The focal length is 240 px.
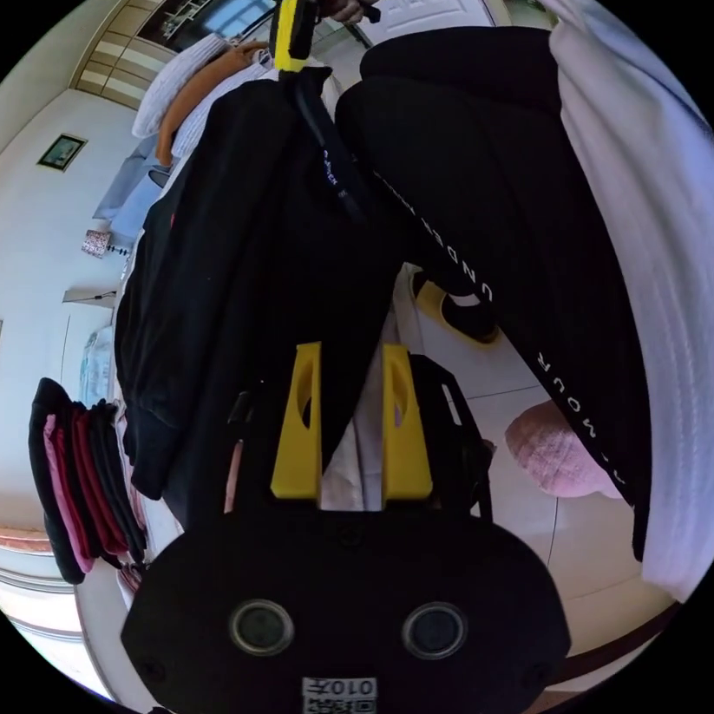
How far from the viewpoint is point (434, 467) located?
0.069m

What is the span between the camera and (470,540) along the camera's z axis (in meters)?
0.046

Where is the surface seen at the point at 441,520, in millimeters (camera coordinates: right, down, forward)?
(21, 40, 50)

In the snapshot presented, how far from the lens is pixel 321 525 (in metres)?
0.049

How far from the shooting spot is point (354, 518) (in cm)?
5.1

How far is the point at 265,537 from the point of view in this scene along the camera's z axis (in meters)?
0.045

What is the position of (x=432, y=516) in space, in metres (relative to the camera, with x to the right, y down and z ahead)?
(0.019, 0.040, 0.052)

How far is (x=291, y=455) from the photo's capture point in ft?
0.232

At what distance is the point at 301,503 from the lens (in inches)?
2.39

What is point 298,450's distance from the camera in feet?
0.237

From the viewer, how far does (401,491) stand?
63 mm

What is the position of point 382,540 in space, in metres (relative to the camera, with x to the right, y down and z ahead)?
(0.006, 0.042, 0.046)
